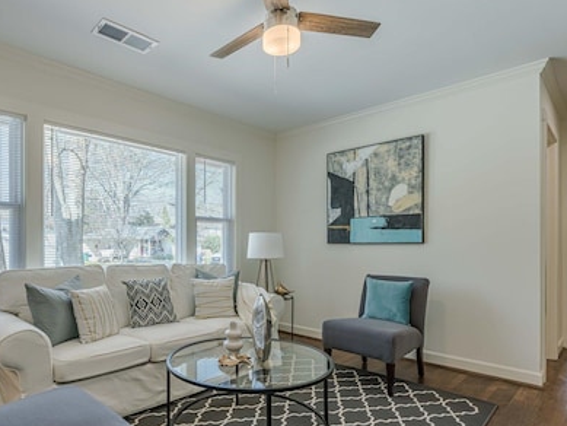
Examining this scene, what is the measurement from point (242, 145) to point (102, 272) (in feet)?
7.92

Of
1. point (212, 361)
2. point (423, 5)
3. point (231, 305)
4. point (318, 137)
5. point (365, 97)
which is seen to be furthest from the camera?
point (318, 137)

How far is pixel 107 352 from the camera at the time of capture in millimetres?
2247

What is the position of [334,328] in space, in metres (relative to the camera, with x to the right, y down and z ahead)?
(0.40, 0.98, 3.33)

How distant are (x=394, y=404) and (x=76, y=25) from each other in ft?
11.1

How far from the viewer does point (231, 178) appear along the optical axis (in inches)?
184

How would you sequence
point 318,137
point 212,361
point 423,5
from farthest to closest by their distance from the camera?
point 318,137, point 423,5, point 212,361

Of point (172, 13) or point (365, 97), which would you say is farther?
point (365, 97)

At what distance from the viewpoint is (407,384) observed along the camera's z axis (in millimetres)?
3271

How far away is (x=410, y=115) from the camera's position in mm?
4254

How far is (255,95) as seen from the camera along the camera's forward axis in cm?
397

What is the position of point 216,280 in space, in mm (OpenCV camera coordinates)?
(-636, 635, 3559)

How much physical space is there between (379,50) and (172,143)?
6.61 ft

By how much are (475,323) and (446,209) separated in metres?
1.05

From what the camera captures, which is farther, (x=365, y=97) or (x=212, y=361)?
(x=365, y=97)

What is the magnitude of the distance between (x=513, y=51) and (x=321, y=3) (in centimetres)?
166

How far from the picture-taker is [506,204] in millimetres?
3670

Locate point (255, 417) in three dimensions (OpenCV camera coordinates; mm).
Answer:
(-184, 1328, 2435)

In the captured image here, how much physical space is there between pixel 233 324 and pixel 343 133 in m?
3.00

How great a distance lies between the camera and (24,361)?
1846mm

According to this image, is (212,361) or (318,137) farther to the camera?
(318,137)

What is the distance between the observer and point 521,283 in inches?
140

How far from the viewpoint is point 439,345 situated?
3.88m
